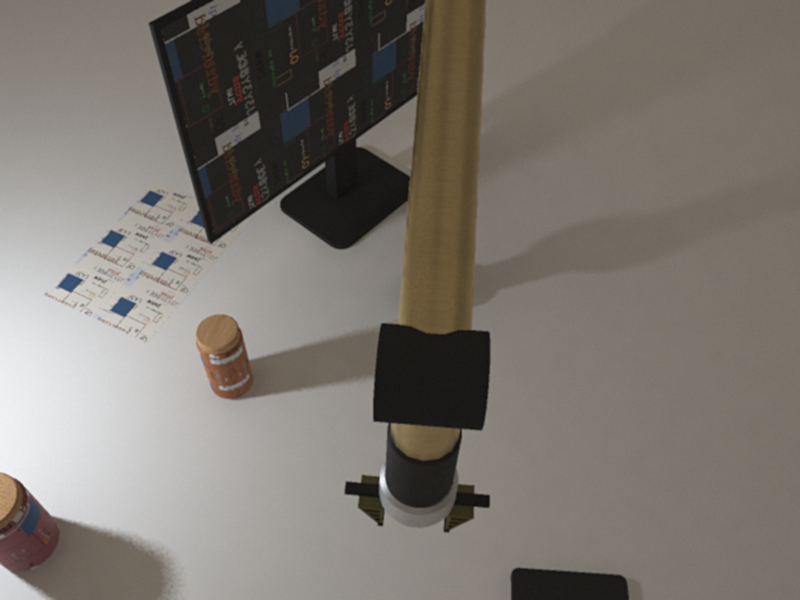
To fit around the jar located at 224,356, the fingers should spread 60 mm.
Of the jar located at 224,356 and the sheet of paper located at 143,264, the shallower in depth is the jar.
